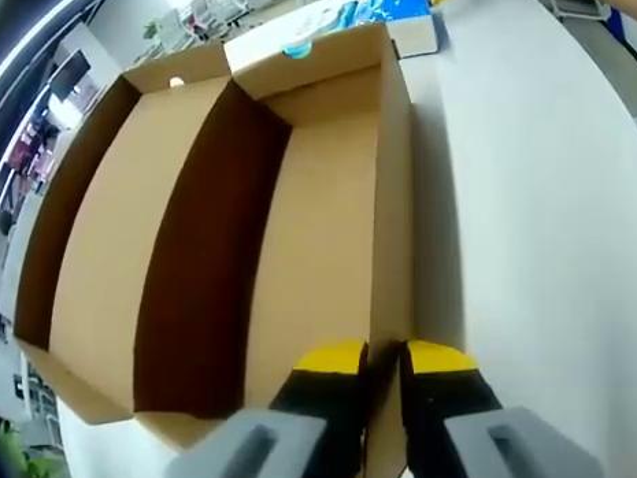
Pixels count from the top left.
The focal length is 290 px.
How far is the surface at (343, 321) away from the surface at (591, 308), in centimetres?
Close to 16.2 centimetres.
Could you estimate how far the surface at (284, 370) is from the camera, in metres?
Its depth is about 0.188 metres.
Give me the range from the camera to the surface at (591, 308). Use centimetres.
The camera is 11.3 centimetres from the surface at (591, 308).
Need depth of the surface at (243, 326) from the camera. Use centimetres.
Somewhere near 21.8 centimetres.
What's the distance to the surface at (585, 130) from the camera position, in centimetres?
About 14.7 centimetres.
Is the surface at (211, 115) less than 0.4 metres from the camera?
Yep.
